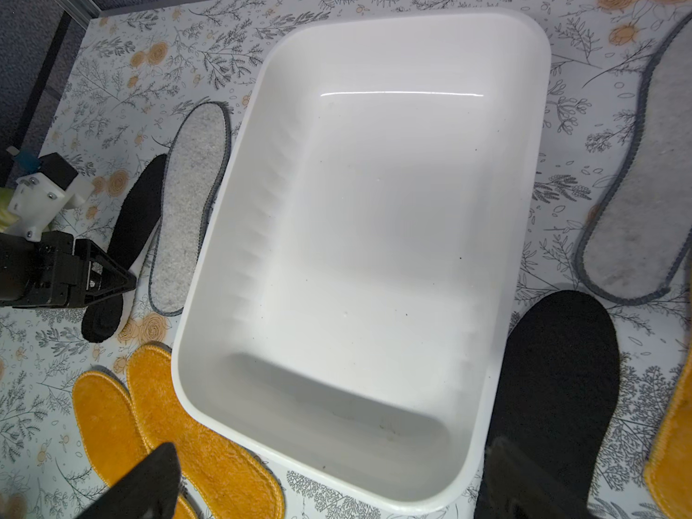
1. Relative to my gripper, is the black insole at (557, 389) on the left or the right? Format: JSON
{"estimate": "right"}
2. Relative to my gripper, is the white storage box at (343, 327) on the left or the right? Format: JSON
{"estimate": "right"}
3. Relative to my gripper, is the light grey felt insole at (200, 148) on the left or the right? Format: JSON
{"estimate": "left"}
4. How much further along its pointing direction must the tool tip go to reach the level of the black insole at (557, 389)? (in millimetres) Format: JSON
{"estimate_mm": 116}
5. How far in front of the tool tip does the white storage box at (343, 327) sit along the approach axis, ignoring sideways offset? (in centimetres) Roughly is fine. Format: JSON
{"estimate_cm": 18}
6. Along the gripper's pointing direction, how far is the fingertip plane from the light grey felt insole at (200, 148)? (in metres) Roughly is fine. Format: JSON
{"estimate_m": 0.38}
